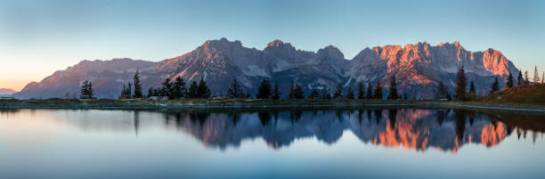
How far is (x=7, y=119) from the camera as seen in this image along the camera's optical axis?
6375 centimetres

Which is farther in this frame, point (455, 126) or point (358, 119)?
point (358, 119)

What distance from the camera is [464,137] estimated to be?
42.6 m

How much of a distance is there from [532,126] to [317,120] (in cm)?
3779

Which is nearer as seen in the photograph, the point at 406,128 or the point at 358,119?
the point at 406,128

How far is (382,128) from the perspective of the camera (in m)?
53.1

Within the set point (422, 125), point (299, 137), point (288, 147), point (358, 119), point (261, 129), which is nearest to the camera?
point (288, 147)

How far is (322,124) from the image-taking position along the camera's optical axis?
61.5 meters

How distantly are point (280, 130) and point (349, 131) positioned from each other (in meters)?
10.8

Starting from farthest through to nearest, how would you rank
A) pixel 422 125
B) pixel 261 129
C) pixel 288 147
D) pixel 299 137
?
pixel 422 125 → pixel 261 129 → pixel 299 137 → pixel 288 147

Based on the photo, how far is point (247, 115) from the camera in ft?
258

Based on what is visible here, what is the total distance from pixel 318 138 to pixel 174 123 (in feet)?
89.1

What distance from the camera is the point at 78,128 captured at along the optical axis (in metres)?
47.9

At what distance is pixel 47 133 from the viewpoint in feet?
141

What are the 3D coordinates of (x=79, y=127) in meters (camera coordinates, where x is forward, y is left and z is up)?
(49.06, 28.66, -5.69)

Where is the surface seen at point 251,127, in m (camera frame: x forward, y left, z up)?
(51.91, 3.29, -6.02)

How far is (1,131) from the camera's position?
147ft

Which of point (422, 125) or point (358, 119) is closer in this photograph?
point (422, 125)

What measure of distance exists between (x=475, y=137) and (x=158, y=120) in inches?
2023

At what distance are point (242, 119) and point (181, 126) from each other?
55.8 ft

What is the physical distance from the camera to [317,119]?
235 ft

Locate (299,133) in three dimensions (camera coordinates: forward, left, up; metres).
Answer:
(47.19, -3.88, -6.24)

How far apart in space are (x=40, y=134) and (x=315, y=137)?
114 ft
